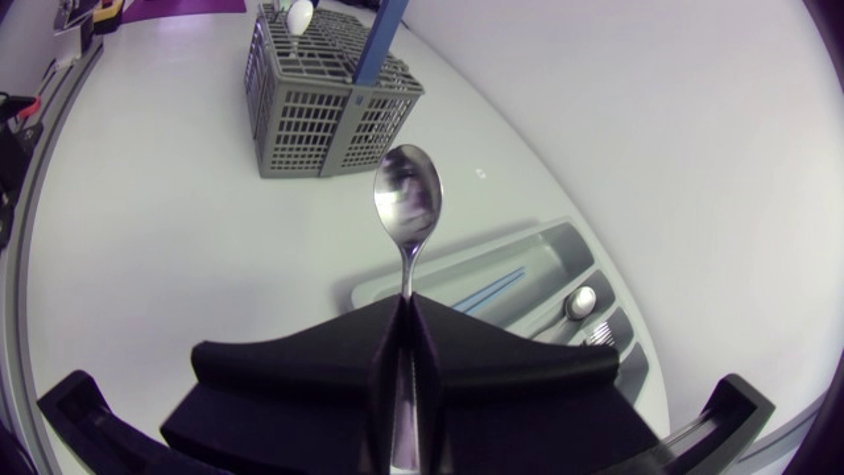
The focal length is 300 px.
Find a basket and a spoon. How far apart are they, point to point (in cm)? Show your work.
Basket: at (326, 120), depth ≈ 24.7 cm
Spoon: at (409, 189), depth ≈ 11.0 cm
Gap in the image plane ≈ 10.7 cm
Depth gap = 24.7 − 11.0 = 13.7 cm
Total distance = √(gap in the image plane² + depth gap²) = √(10.7² + 13.7²) = 17.4 cm
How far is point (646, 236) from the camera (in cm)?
48.7
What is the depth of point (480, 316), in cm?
29.5
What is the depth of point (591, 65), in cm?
50.0
